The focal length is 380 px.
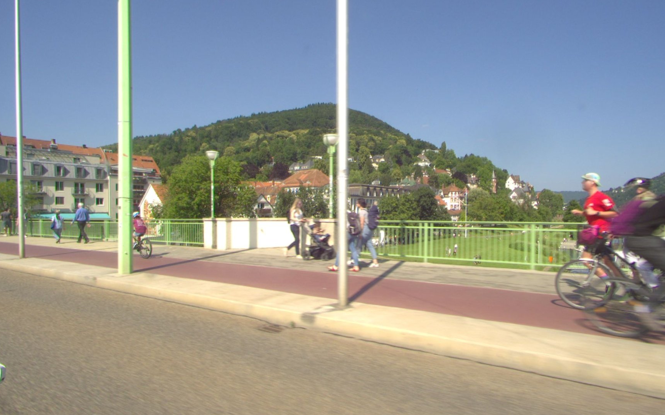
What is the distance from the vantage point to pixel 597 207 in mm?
5601

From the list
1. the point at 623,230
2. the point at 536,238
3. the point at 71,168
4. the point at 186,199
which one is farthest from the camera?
the point at 71,168

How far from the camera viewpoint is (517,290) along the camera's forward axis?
6.42 m

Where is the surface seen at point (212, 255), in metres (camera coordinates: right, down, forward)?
(-3.77, 1.45, 11.92)

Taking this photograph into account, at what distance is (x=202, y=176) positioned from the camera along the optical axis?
4830 cm

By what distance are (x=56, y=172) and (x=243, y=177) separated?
3817 cm

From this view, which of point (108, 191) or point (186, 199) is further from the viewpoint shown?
point (108, 191)

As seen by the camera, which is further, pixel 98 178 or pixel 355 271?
pixel 98 178

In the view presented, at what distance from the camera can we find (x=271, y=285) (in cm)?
712

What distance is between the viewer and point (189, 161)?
162 ft

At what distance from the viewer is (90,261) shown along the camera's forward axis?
35.3ft

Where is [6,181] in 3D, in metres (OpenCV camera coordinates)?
(-49.68, -3.72, 58.85)

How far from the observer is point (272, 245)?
1402cm

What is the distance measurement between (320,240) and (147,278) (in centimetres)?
434

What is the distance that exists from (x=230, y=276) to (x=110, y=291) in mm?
2395

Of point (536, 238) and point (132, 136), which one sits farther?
point (132, 136)

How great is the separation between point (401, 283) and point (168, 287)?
14.4 feet

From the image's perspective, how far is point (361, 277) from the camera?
788 cm

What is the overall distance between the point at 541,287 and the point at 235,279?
19.1 feet

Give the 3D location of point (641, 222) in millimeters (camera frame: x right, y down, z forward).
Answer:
(3162, 145, 3805)

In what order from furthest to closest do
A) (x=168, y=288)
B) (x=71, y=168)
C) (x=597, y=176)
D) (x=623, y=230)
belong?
1. (x=71, y=168)
2. (x=168, y=288)
3. (x=597, y=176)
4. (x=623, y=230)

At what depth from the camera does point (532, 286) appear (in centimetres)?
668

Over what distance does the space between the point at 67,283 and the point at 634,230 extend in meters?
10.4
